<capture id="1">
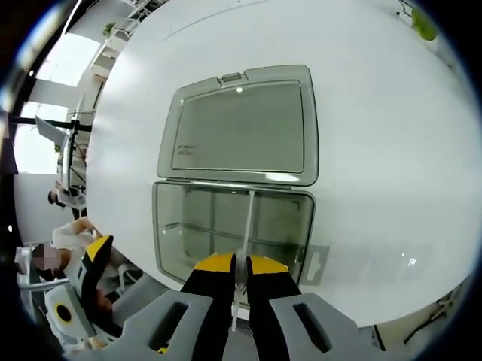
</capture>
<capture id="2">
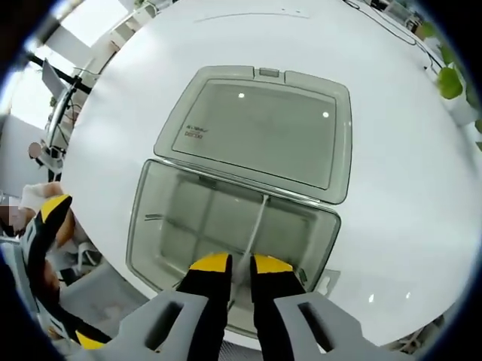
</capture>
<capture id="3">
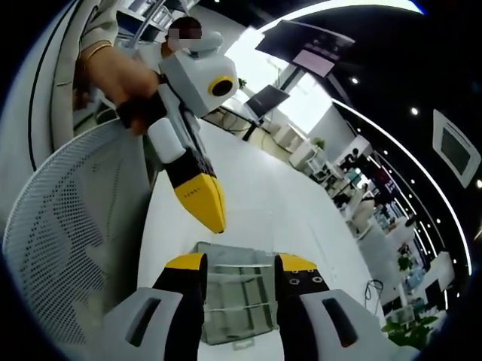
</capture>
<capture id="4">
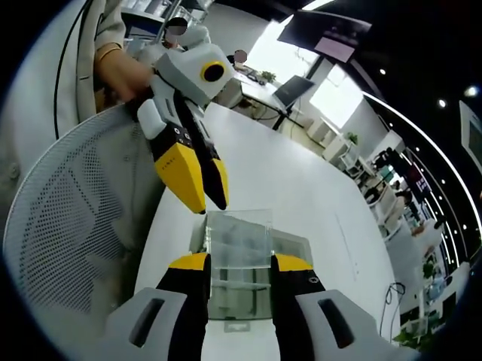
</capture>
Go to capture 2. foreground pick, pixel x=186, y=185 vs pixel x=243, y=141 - Pixel x=243, y=141
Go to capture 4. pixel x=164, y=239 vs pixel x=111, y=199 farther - Pixel x=164, y=239
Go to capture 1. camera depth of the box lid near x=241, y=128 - 0.140 meters
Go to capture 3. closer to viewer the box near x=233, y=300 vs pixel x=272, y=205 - The box near x=233, y=300
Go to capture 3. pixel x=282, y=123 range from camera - 4.873 meters
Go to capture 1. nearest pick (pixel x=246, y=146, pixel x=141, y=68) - Pixel x=246, y=146
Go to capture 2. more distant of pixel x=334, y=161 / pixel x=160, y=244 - Pixel x=160, y=244
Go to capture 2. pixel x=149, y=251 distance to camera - 0.144 meters
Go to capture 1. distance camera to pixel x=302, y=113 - 0.118 meters
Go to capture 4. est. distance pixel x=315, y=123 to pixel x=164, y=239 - 5.059 meters
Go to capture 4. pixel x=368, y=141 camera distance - 4.348 meters
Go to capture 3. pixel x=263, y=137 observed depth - 4.393 meters
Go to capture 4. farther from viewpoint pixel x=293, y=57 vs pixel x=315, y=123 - Pixel x=315, y=123
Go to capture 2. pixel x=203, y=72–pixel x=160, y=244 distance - 0.206 meters
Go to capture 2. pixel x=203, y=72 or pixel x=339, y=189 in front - Pixel x=339, y=189
